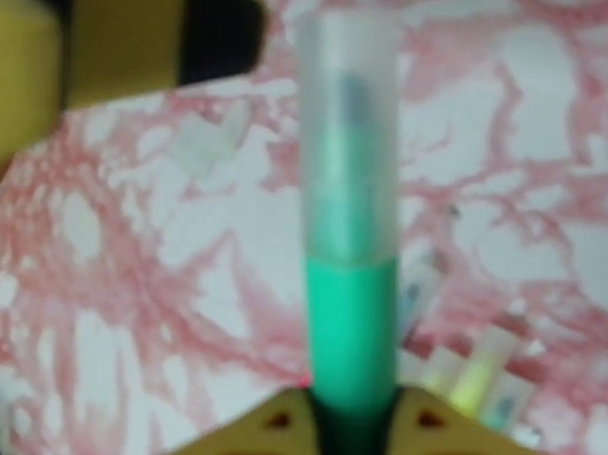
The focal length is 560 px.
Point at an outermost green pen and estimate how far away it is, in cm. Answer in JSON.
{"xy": [350, 48], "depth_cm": 7.2}
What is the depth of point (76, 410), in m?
0.311
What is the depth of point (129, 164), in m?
0.391
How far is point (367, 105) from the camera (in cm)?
7.3
